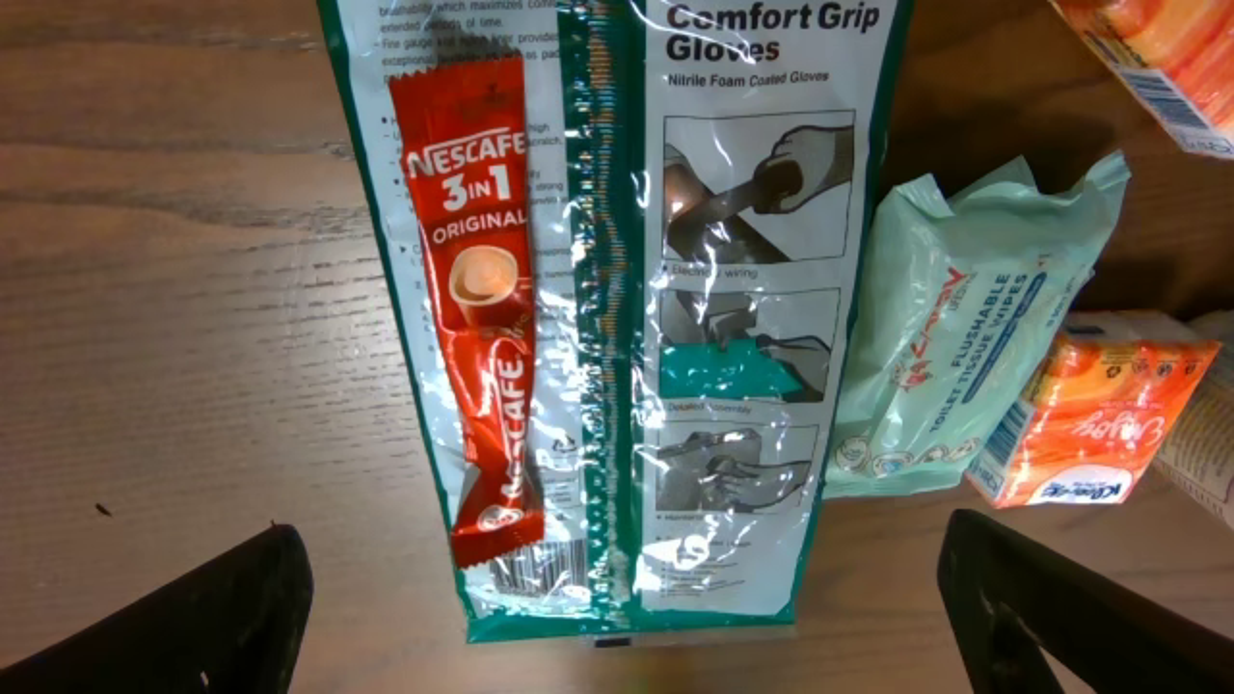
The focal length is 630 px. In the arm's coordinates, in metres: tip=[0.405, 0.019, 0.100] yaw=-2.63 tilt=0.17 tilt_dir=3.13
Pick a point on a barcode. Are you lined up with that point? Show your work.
Barcode: at (535, 567)
Where the gripper would land: (563, 301)
Gap right in the image ≈ -0.015 m
Gap up in the image ≈ -0.111 m
Image right, in the arm's axes = (cos(yaw), sin(yaw)) = (cos(-2.63), sin(-2.63)) = (-0.872, -0.490)
Image up, in the arm's axes = (-sin(yaw), cos(yaw)) = (0.490, -0.872)
Move = gap right · image right + gap up · image up = -0.015 · (-0.872, -0.490) + (-0.111) · (0.490, -0.872) = (-0.041, 0.104) m
New position = tip + move = (0.405, 0.019) + (-0.041, 0.104) = (0.364, 0.123) m
Distance to move = √((-0.041)² + 0.104²) = 0.112 m
Lined up (within 0.02 m)? 0.112 ≥ 0.02, so no
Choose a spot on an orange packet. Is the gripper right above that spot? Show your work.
Orange packet: at (1094, 413)
Where the gripper would land: (563, 301)
Gap right in the image ≈ 0.176 m
Gap up in the image ≈ -0.046 m
Image right, in the arm's axes = (cos(yaw), sin(yaw)) = (cos(-2.63), sin(-2.63)) = (-0.872, -0.490)
Image up, in the arm's axes = (-sin(yaw), cos(yaw)) = (0.490, -0.872)
Move = gap right · image right + gap up · image up = 0.176 · (-0.872, -0.490) + (-0.046) · (0.490, -0.872) = (-0.176, -0.046) m
New position = tip + move = (0.405, 0.019) + (-0.176, -0.046) = (0.229, -0.027) m
Distance to move = √((-0.176)² + (-0.046)²) = 0.182 m
Lined up (within 0.02 m)? 0.182 ≥ 0.02, so no
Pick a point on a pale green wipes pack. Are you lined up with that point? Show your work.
Pale green wipes pack: at (959, 328)
Where the gripper would land: (563, 301)
Gap right in the image ≈ 0.112 m
Gap up in the image ≈ -0.008 m
Image right, in the arm's axes = (cos(yaw), sin(yaw)) = (cos(-2.63), sin(-2.63)) = (-0.872, -0.490)
Image up, in the arm's axes = (-sin(yaw), cos(yaw)) = (0.490, -0.872)
Move = gap right · image right + gap up · image up = 0.112 · (-0.872, -0.490) + (-0.008) · (0.490, -0.872) = (-0.102, -0.048) m
New position = tip + move = (0.405, 0.019) + (-0.102, -0.048) = (0.303, -0.029) m
Distance to move = √((-0.102)² + (-0.048)²) = 0.113 m
Lined up (within 0.02 m)? 0.113 ≥ 0.02, so no
